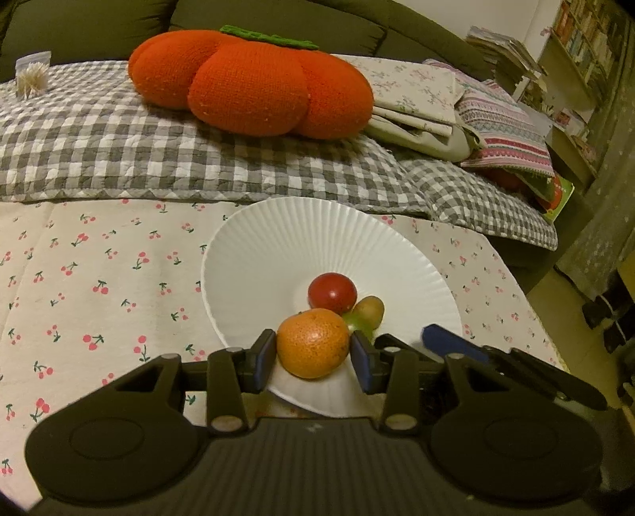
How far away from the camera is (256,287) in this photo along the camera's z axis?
215mm

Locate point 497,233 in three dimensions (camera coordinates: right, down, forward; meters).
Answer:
(0.363, -0.066, 0.502)

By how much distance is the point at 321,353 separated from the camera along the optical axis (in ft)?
0.47

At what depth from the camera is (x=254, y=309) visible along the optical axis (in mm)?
199

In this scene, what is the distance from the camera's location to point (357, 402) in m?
0.16

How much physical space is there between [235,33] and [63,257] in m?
0.33

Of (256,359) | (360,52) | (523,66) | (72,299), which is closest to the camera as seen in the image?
(256,359)

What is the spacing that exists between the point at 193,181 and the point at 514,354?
315 mm

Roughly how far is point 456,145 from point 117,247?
59.3cm

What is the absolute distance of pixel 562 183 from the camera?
61.4cm

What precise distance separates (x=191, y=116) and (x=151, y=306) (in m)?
0.23

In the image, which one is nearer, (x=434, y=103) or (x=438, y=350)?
(x=438, y=350)

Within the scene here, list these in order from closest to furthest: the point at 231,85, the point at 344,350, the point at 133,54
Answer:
1. the point at 344,350
2. the point at 231,85
3. the point at 133,54

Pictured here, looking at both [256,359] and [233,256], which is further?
[233,256]

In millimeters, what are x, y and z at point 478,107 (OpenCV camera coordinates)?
(376, -366, 527)

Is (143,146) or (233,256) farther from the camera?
(143,146)

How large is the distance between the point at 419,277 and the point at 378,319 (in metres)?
0.07

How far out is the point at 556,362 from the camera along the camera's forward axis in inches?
11.30

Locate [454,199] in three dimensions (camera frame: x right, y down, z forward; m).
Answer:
(0.233, -0.112, 0.443)

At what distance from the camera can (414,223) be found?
369 mm

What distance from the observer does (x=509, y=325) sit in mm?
314

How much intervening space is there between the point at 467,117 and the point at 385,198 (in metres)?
0.39

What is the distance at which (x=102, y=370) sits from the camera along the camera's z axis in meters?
0.15
